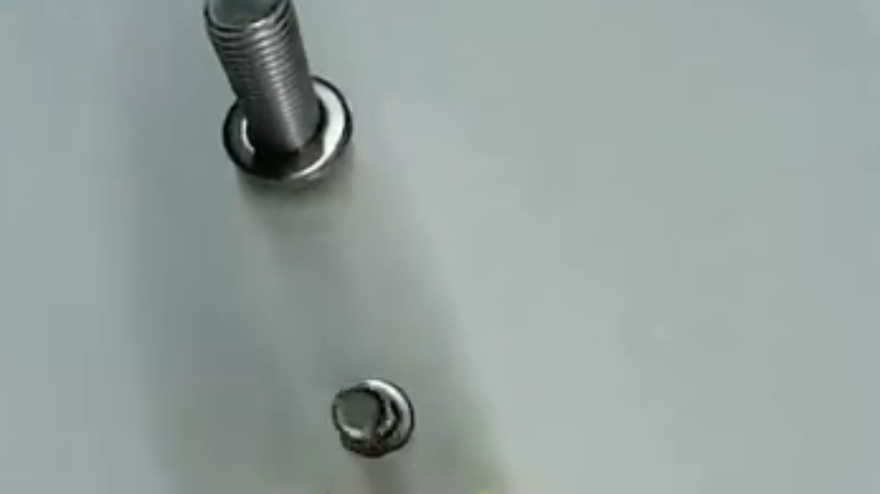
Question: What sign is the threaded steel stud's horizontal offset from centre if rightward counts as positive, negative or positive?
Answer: negative

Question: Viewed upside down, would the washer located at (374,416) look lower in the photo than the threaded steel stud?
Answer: no

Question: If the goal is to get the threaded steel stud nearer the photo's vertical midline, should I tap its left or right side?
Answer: left

